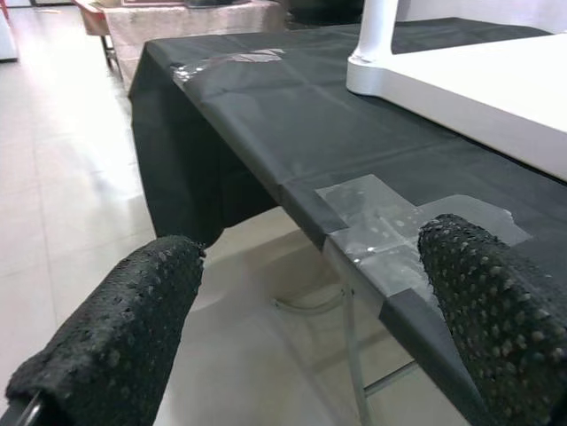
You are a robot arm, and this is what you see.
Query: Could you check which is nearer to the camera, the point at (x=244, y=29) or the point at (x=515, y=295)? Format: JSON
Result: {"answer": "point at (x=515, y=295)"}
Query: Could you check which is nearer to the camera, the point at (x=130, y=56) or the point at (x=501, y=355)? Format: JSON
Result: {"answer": "point at (x=501, y=355)"}
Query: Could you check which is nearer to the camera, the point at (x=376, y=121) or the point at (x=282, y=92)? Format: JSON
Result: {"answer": "point at (x=376, y=121)"}
